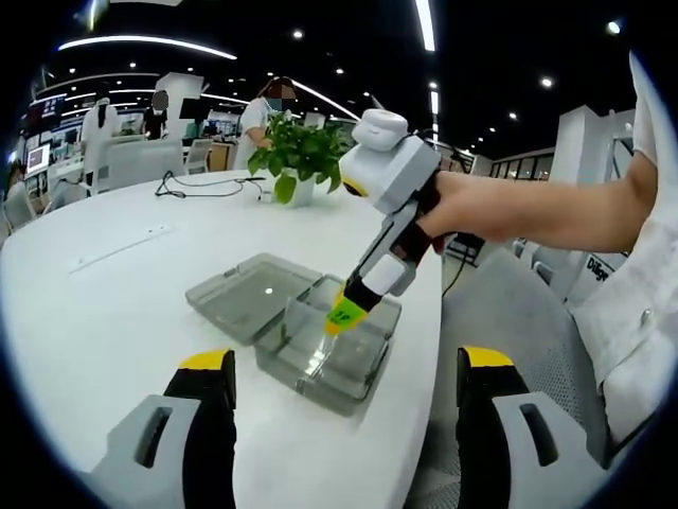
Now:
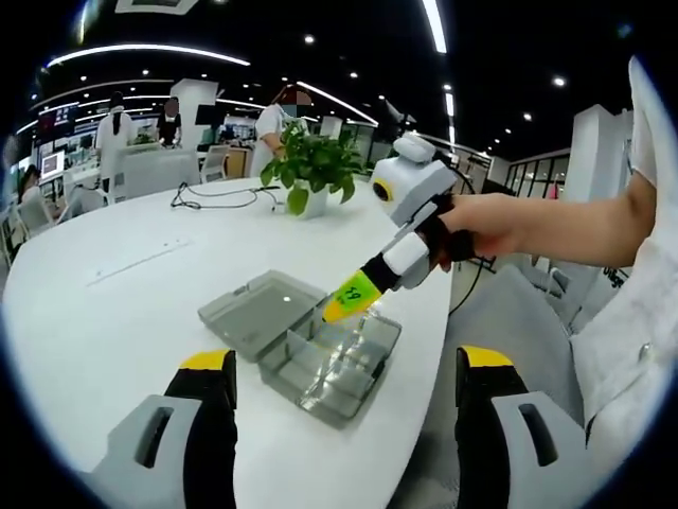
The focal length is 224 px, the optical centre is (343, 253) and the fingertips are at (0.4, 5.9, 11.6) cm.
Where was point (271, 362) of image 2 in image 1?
[268, 344]
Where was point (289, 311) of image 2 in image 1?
[283, 292]
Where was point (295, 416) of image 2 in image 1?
[296, 401]
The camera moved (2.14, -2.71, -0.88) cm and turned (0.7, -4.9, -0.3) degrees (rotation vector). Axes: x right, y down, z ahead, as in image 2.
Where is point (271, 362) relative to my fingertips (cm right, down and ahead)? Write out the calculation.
Same point in image 1: (268, 344)
Lens distortion: too large to triangulate
Depth ≈ 22.8 cm
Right of the camera ≈ -8.3 cm
Down from the camera ≈ 12.6 cm
From the fingertips = (right, down, depth) - fingertips = (-8.3, 12.6, 22.8) - (0.4, 5.9, 11.6) = (-8.7, 6.7, 11.2) cm
Would the fingertips close on that exact spot? no
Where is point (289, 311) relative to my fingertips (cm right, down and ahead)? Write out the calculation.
Same point in image 1: (283, 292)
Lens distortion: too large to triangulate
Depth ≈ 30.6 cm
Right of the camera ≈ -7.7 cm
Down from the camera ≈ 8.3 cm
From the fingertips = (right, down, depth) - fingertips = (-7.7, 8.3, 30.6) - (0.4, 5.9, 11.6) = (-8.1, 2.4, 19.0) cm
Would the fingertips close on that exact spot? no
